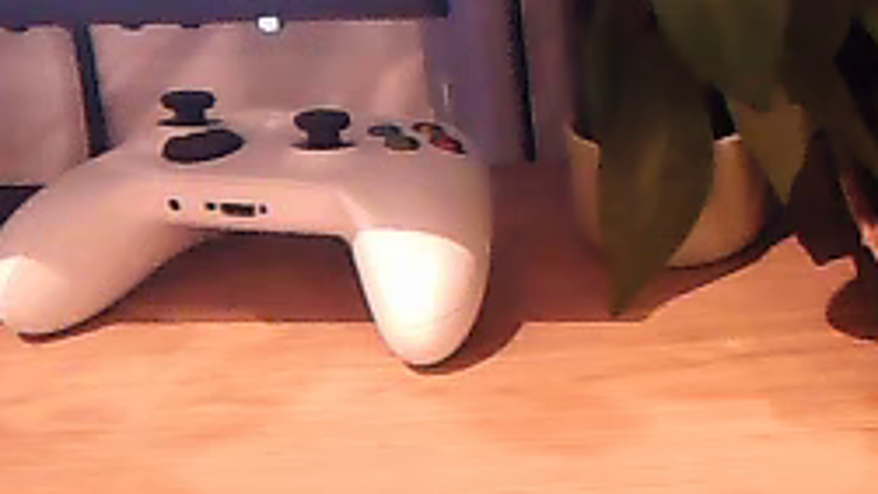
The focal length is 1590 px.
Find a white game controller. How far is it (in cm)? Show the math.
Position in the image: (404, 194)
Opposite edges: (24, 206), (488, 243)
Size in the image = √((488 - 24)² + (243 - 206)²) = 465 px
True size ≈ 15.0 cm
Distance = focal length × true size / size in the image = 1590 × 15.0 / 465 = 51.3 cm
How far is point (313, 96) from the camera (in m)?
0.590
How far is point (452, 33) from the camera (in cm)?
58.4
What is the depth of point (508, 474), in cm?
42.0
